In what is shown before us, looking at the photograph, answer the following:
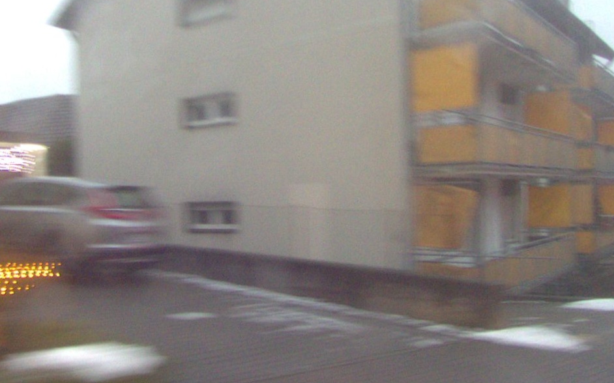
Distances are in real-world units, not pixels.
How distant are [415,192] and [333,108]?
267 cm

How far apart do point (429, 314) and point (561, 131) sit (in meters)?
14.8

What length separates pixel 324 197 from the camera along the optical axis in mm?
15760

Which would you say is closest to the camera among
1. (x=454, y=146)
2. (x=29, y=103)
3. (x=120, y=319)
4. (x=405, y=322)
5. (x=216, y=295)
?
(x=120, y=319)

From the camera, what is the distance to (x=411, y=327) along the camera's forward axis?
27.0ft

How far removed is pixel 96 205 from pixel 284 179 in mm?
7244

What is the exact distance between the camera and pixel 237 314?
8129 mm

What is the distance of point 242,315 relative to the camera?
796cm

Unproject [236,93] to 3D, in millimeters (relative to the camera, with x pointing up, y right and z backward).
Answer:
(2476, -1854, -17044)

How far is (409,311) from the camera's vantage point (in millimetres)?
9228

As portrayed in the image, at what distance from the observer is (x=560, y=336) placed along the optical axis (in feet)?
27.5

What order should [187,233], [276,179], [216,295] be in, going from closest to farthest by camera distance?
[216,295] → [276,179] → [187,233]

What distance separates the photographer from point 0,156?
13815 mm

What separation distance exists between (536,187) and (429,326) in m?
15.2

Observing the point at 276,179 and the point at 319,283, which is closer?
the point at 319,283

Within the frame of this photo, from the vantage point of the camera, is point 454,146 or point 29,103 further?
point 29,103

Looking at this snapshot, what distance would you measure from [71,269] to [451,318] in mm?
5562

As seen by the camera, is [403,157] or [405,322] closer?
[405,322]

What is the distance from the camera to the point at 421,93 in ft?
48.7

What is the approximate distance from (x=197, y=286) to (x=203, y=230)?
307 inches

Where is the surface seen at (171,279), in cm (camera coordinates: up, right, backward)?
(-143, -230, -1073)

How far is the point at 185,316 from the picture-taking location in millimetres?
7680

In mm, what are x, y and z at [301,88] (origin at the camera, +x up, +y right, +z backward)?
(2386, -175, -16045)
